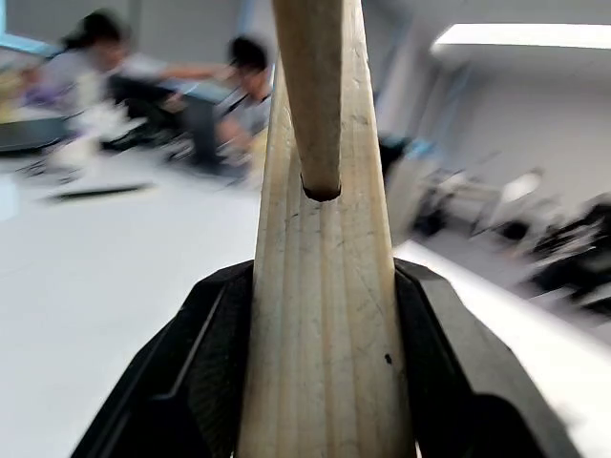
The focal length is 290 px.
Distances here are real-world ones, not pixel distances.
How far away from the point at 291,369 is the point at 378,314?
0.089 ft

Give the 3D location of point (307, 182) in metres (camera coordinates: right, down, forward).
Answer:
(-0.001, -0.018, 0.084)

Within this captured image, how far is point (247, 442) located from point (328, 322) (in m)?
0.034

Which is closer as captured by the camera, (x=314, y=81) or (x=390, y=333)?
(x=314, y=81)

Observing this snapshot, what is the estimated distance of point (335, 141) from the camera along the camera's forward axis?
0.228 ft

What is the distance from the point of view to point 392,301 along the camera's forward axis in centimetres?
8.0

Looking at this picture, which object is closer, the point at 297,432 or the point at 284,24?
the point at 284,24

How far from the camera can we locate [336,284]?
81 mm

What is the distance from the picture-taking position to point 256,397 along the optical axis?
0.074 meters

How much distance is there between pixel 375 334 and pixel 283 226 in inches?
1.61

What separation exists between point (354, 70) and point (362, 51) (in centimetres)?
1.1

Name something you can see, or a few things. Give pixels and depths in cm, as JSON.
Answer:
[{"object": "held leg", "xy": [325, 315], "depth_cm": 7.8}]

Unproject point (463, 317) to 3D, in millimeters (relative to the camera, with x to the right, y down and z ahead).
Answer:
(32, 15, 62)

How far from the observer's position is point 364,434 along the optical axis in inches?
2.67

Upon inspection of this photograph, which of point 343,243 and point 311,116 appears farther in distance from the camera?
point 343,243

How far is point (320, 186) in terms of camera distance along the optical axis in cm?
8.4

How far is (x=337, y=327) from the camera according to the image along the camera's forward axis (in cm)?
7.7

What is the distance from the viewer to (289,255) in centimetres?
8.5
